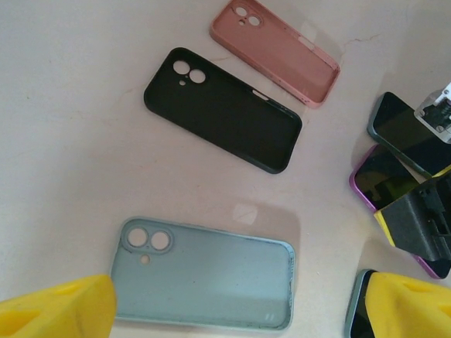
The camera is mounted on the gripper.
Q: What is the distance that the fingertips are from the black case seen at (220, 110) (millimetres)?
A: 228 millimetres
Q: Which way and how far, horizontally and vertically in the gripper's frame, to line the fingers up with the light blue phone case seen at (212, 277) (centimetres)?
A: left: 2.1 centimetres; down: 11.0 centimetres
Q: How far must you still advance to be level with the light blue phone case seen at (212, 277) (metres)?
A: 0.118 metres
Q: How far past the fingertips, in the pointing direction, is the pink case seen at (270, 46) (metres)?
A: 0.305 metres
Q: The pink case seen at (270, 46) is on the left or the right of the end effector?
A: right
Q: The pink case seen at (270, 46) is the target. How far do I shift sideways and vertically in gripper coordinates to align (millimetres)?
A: right: 36 millimetres; up: 55 millimetres
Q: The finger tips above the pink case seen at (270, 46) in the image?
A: no
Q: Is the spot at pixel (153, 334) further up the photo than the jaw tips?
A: no
